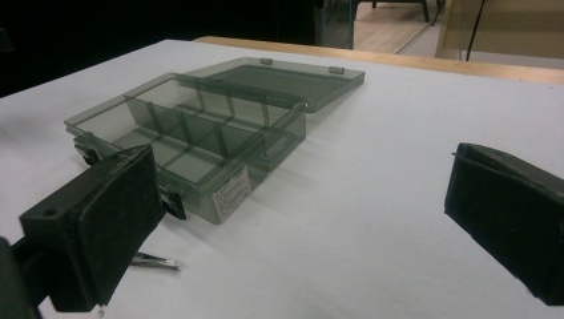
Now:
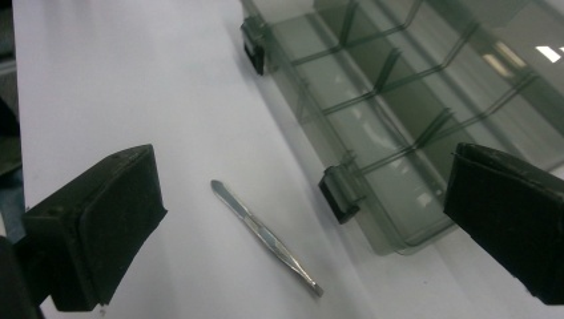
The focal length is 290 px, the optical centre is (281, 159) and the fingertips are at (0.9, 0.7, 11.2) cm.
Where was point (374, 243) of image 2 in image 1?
[212, 220]
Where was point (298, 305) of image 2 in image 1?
[162, 287]
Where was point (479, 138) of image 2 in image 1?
[267, 137]
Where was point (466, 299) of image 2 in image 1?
[286, 217]
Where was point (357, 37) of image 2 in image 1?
[171, 126]
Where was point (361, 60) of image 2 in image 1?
[177, 135]
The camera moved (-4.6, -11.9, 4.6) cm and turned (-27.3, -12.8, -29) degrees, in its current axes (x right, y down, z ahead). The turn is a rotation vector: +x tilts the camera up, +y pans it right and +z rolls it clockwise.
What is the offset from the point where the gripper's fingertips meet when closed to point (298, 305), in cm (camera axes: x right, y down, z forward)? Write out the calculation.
In image 1: (162, 287)
Lens distortion: small
Without the rotation = (162, 287) rotated by (27.3, 12.8, 29) degrees = (226, 94)
Parallax in y = 94 - 305 = -211 px
Pixels from centre = 94 - 159 = -65 px
Depth = (focal length * move down - pixels from centre * move ahead) / parallax = (290 * (-11.9) - (-65) * 4.6) / (-211) = (-3451 - (-299)) / (-211) = -3152 / (-211) = 14.9 cm
Right of the camera = (x - centre x) * depth / focal length = (298 - 281) * 14.9 / 290 = 0.9 cm
Down from the camera = (y - centre y) * depth / focal length = (305 - 159) * 14.9 / 290 = 7.5 cm
From the fingertips = (right, down, depth) - fingertips = (0.9, 7.5, 14.9) - (0.9, 0.7, 11.2) = (0.0, 6.8, 3.7) cm
Is that point where the fingertips would close? no
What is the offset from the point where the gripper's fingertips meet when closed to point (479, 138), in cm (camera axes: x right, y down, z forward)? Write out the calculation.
In image 1: (267, 137)
Lens distortion: small
Without the rotation = (267, 137) rotated by (27.3, 12.8, 29) degrees = (388, -2)
Parallax in y = -2 - 138 = -140 px
Pixels from centre = -2 - 159 = -161 px
Depth = (focal length * move down - pixels from centre * move ahead) / parallax = (290 * (-11.9) - (-161) * 4.6) / (-140) = (-3451 - (-740.6)) / (-140) = -2710.4 / (-140) = 19.4 cm
Right of the camera ~ 13.4 cm
Down from the camera ~ -1.4 cm
From the fingertips = (right, down, depth) - fingertips = (13.4, -1.4, 19.4) - (0.9, 0.7, 11.2) = (12.5, -2.1, 8.2) cm
Is that point where the fingertips would close? no
